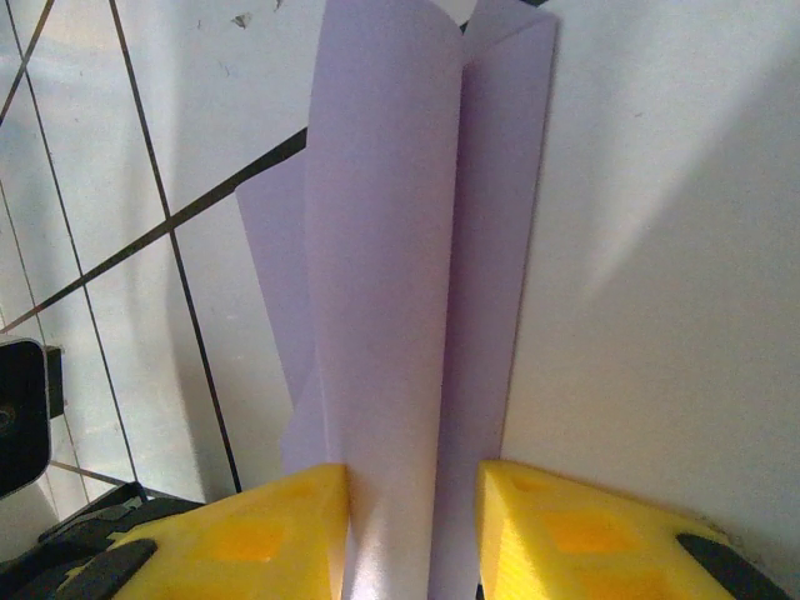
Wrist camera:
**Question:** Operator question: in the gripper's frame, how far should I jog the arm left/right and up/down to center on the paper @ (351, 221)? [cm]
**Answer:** left 1.0 centimeters, up 4.9 centimeters

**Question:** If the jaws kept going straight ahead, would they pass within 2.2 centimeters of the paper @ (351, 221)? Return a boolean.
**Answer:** false

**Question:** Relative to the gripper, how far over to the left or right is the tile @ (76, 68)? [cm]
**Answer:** left 12.3 centimeters

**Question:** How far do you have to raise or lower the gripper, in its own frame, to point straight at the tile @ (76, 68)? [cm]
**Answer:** up 7.0 centimeters

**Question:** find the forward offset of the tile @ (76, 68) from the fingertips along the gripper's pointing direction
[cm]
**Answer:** 13.4 centimeters

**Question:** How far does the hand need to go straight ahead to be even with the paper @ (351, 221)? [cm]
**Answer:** 0.7 centimeters

